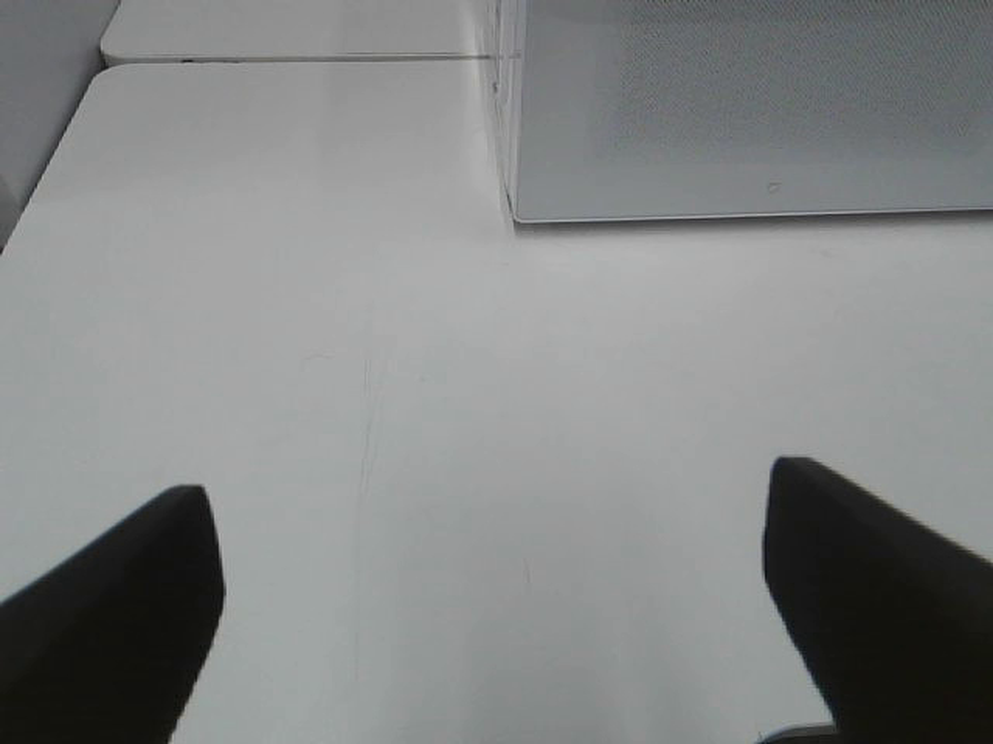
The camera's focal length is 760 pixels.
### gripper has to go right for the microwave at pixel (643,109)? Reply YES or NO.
YES.

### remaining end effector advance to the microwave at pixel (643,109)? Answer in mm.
376

